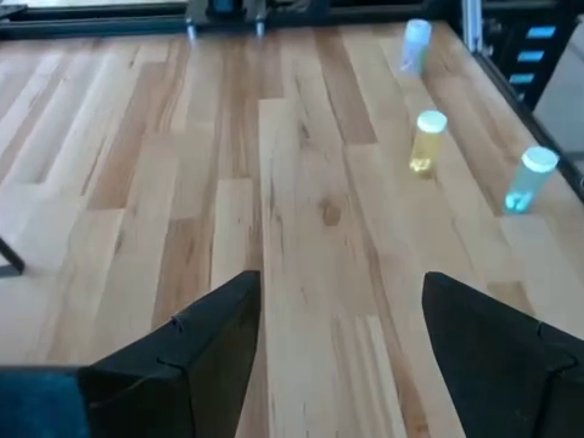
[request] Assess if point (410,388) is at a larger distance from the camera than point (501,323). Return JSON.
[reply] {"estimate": true}
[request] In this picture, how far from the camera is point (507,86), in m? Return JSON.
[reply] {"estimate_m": 0.511}
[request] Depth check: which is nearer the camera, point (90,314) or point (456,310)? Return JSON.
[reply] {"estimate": "point (456,310)"}
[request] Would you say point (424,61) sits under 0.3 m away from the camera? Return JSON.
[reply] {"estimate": false}
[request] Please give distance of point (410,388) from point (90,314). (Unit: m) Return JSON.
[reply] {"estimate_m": 0.250}
